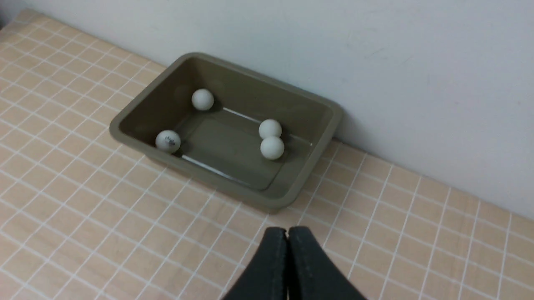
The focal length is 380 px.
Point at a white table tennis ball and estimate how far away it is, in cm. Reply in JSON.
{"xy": [271, 148], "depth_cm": 61.7}
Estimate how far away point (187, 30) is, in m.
0.668
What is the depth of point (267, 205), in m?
0.494
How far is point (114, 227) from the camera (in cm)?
56.7
